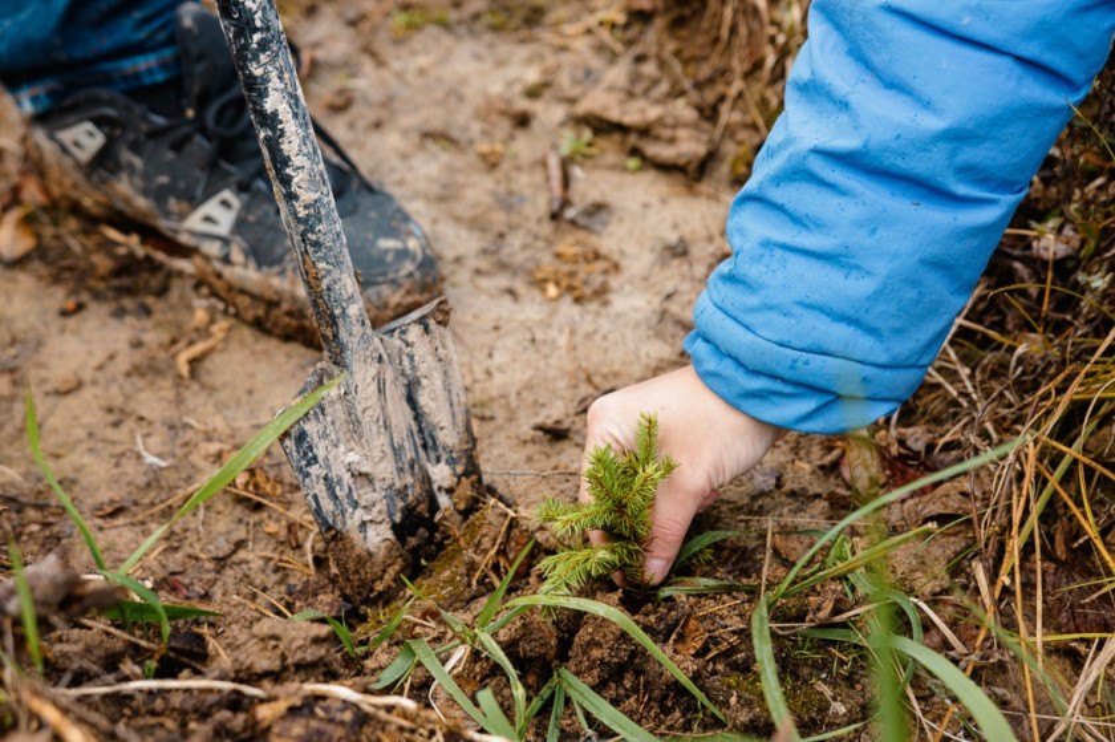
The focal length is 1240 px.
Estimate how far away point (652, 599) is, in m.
0.784
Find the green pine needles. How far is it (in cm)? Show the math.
Position in the image: (607, 514)
Edges: (559, 593), (657, 418)
Span in pixels = √((657 - 559)² + (593 - 418)²) = 201 px
Real span ≈ 11.8 cm
Depth = focal length × real span / span in pixels = 1240 × 11.8 / 201 = 72.8 cm
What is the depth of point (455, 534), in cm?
84.1
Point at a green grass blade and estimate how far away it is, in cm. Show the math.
Position in the image: (896, 497)
Edges: (774, 592), (1029, 436)
Span in pixels = √((1029 - 774)² + (592 - 436)²) = 299 px
Real span ≈ 15.2 cm
Depth = focal length × real span / span in pixels = 1240 × 15.2 / 299 = 63.0 cm
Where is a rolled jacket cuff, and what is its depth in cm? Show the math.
Position in the image: (791, 377)
Edges: (685, 348), (897, 406)
Span in pixels = √((897 - 685)² + (406 - 348)²) = 220 px
Real span ≈ 12.9 cm
Depth = focal length × real span / span in pixels = 1240 × 12.9 / 220 = 72.7 cm
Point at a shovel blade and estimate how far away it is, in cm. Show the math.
Position in the image: (388, 454)
Edges: (356, 597), (422, 308)
Span in pixels = √((422 - 356)² + (597 - 308)²) = 296 px
Real span ≈ 19.6 cm
Depth = focal length × real span / span in pixels = 1240 × 19.6 / 296 = 82.1 cm
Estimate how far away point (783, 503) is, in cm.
88.3
